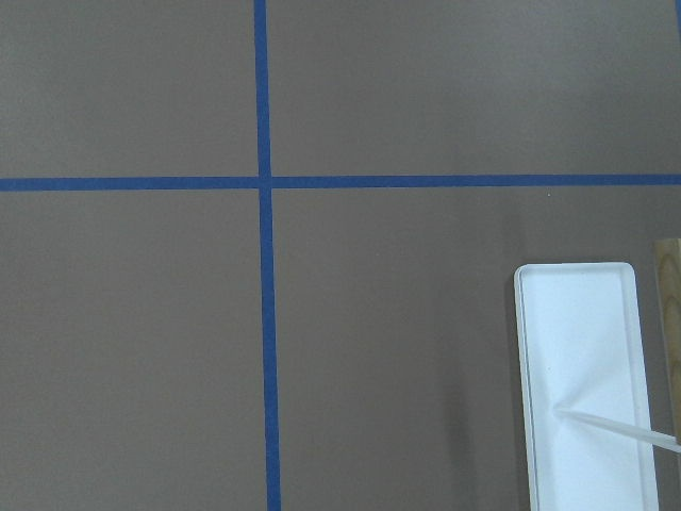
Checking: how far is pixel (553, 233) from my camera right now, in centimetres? 42.9 cm
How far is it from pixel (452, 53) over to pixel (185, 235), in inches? 11.0 in
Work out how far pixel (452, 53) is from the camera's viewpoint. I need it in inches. 17.2 in
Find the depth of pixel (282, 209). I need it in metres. 0.401 m
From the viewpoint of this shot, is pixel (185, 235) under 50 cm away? yes
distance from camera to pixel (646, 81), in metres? 0.460 m
